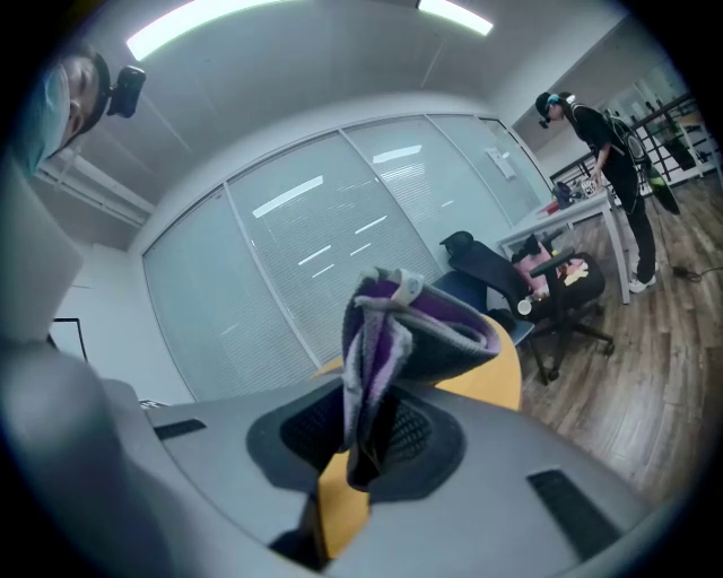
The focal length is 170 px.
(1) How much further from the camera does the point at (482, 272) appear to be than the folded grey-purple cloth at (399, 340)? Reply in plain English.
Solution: Depth-wise, the point at (482, 272) exceeds the folded grey-purple cloth at (399, 340) by 890 millimetres.
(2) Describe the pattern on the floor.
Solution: wood-grain planks
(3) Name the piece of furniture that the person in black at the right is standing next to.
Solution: a white table
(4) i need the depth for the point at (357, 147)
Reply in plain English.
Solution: The z-distance from the camera to the point at (357, 147) is 1195 millimetres.
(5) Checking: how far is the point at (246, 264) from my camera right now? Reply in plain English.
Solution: The point at (246, 264) has a depth from the camera of 1013 millimetres.
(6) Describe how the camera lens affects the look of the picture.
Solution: The wide fisheye lens bends straight lines and leaves the corners dark.
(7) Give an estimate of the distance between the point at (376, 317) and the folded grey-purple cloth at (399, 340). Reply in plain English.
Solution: The real-world distance between the point at (376, 317) and the folded grey-purple cloth at (399, 340) is approximately 15 millimetres.
